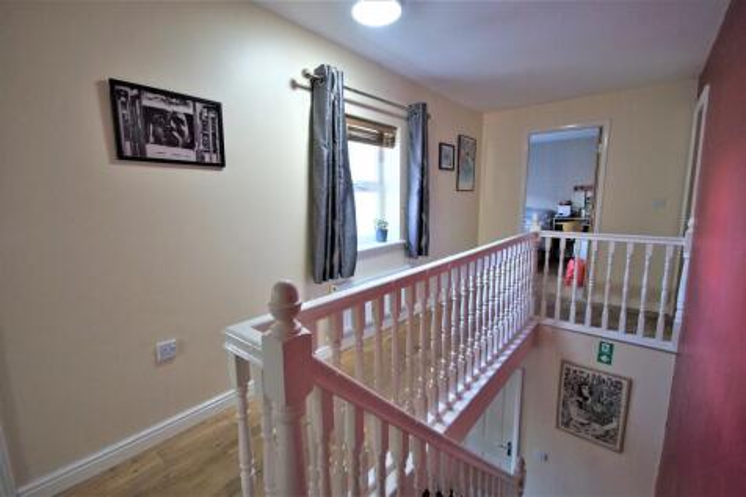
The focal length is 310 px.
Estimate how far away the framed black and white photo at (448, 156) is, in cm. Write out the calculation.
Edge pixels: (446, 142), (446, 170)
Actual size: about 31.5 cm
Apparent size = 170 - 142 = 28 px
Distance from the camera = focal length * actual size / apparent size = 310 * 31.5 / 28 = 348.8 cm
